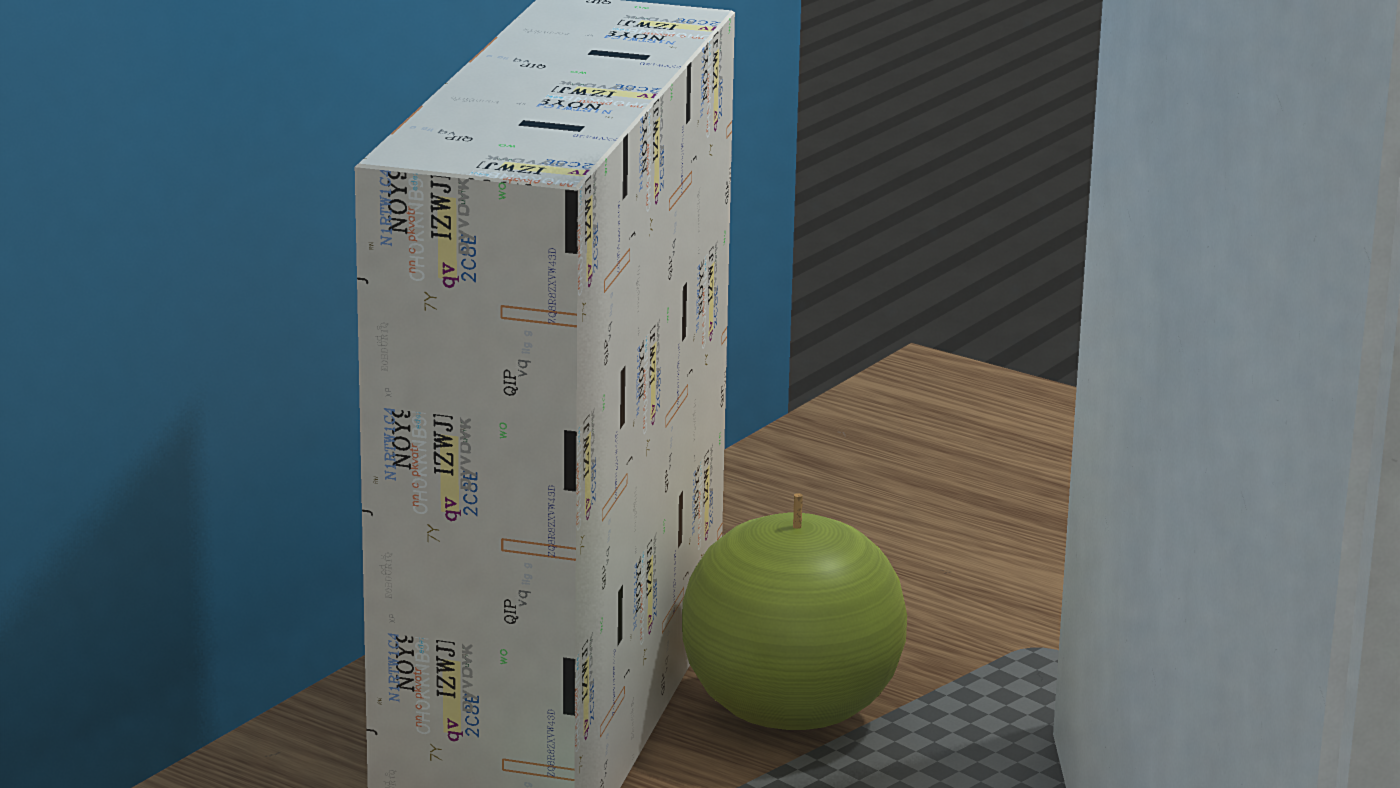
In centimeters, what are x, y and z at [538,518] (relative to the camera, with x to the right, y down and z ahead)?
(-4.2, 3.3, 89.2)

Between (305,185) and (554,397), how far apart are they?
22.4 centimetres

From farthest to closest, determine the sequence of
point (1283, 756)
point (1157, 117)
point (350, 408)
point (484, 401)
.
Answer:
point (350, 408) > point (484, 401) > point (1157, 117) > point (1283, 756)

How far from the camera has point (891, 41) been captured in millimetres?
3934

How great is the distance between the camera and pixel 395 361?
88.6 cm

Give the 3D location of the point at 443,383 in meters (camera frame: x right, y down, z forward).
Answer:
(-0.067, -0.003, 0.884)

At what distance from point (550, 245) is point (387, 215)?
44 mm

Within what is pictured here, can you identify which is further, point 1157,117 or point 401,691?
point 401,691

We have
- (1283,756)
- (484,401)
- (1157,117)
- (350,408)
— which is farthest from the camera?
(350,408)

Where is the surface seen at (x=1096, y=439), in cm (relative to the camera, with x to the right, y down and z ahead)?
(10.8, 1.2, 92.5)

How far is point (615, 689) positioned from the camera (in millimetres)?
953

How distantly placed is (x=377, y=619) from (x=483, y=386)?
0.255 ft

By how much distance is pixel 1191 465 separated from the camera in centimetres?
77.4

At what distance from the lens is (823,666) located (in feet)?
3.200

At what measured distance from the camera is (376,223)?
872mm

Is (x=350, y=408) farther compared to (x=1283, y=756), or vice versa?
(x=350, y=408)

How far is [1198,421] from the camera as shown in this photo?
0.766 m

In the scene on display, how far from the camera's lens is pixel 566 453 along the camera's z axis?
2.897 feet

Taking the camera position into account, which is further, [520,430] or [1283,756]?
[520,430]

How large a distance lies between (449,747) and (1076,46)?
10.125 ft

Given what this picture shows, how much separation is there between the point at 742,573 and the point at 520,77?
15.8cm

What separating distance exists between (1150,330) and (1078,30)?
10.493 feet

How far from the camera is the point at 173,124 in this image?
3.329 ft
